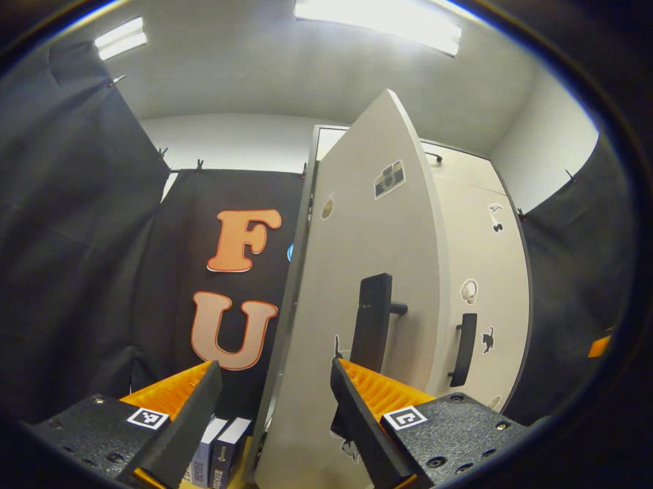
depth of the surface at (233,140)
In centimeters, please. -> 132.7
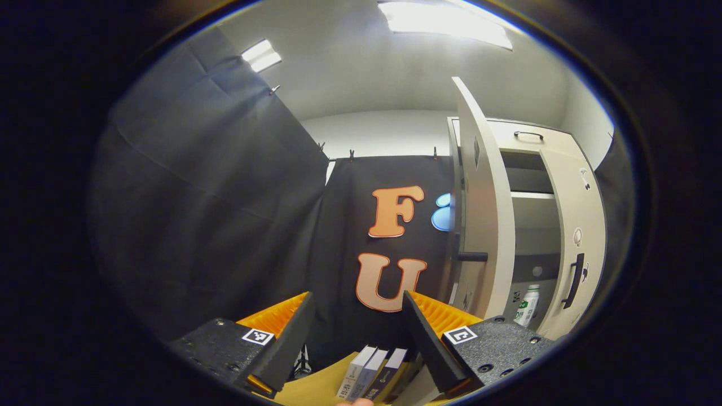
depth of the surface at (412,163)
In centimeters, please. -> 100.2
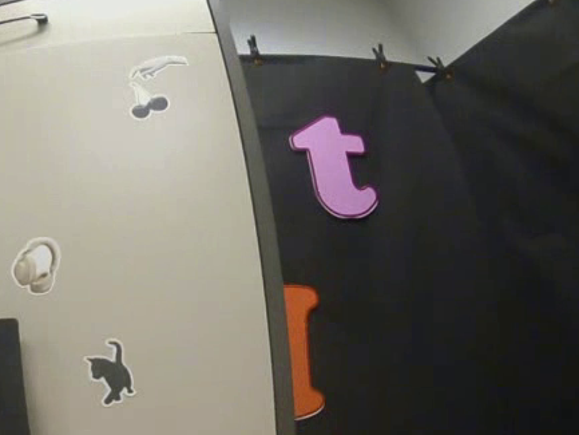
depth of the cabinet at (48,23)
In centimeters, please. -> 40.6
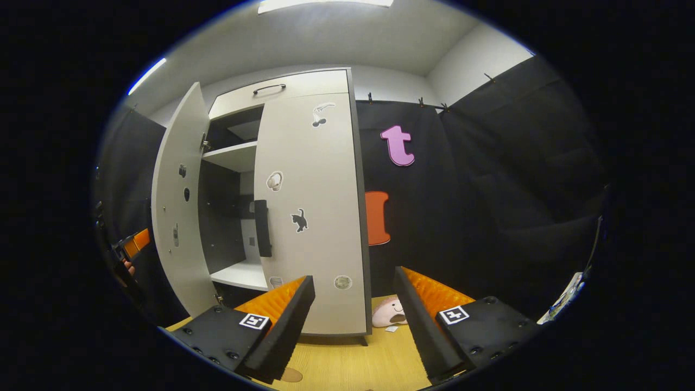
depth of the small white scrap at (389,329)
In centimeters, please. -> 58.5
